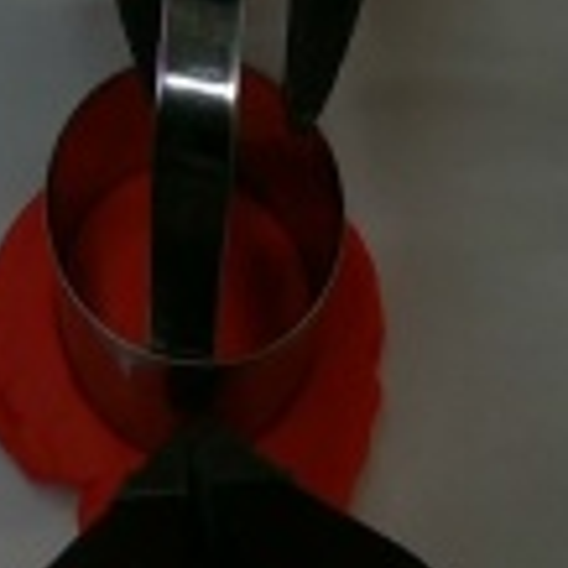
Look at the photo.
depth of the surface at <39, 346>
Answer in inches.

6in.

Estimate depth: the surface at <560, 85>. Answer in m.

0.21m.

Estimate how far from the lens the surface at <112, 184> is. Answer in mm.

165mm.

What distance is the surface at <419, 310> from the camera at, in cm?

18cm.

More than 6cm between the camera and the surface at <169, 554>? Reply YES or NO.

YES.

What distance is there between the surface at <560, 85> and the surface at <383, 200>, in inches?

2in.

